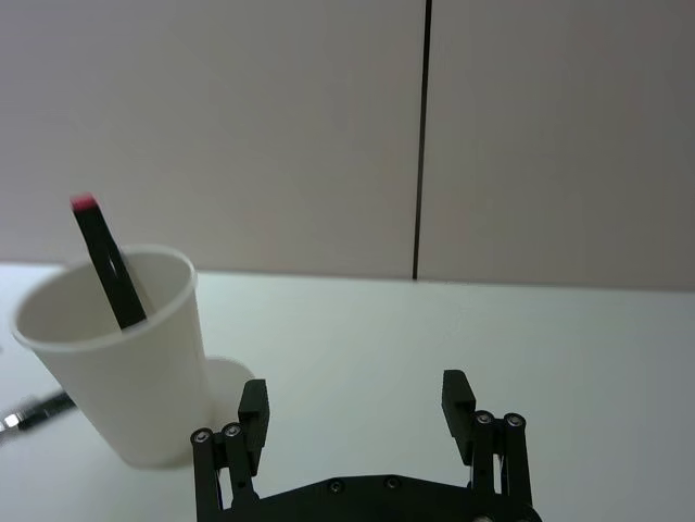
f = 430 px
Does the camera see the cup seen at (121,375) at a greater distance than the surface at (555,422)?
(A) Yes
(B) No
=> (B) No
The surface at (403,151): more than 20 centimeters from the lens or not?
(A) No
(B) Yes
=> (B) Yes
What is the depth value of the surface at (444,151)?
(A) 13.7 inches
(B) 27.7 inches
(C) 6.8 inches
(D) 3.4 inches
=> (A) 13.7 inches
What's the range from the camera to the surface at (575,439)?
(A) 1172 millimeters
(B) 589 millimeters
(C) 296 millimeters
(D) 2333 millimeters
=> (C) 296 millimeters
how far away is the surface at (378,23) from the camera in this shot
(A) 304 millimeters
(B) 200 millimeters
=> (A) 304 millimeters
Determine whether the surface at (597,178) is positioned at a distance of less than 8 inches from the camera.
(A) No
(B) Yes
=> (A) No
